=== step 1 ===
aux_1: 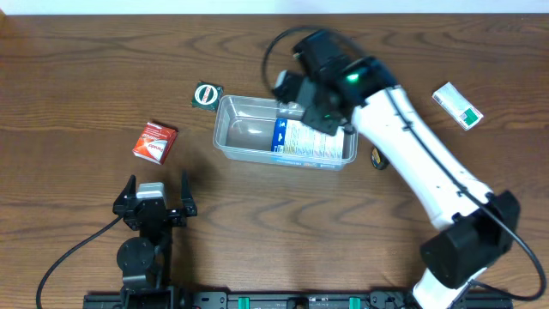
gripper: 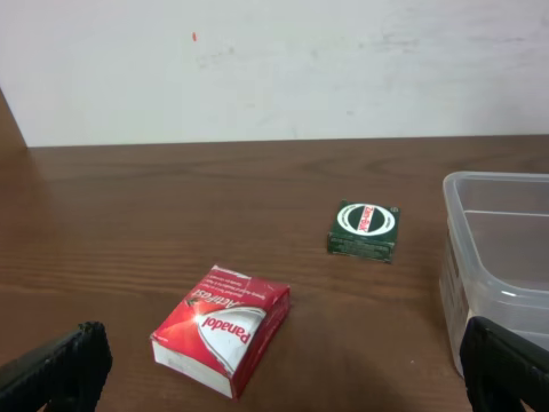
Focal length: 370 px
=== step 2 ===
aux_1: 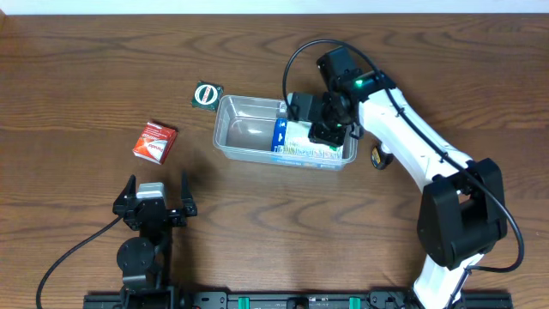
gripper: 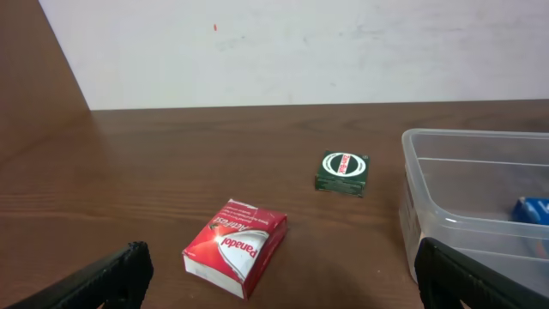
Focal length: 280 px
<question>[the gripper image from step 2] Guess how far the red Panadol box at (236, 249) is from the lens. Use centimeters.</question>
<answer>About 25.5 centimeters from the camera.</answer>
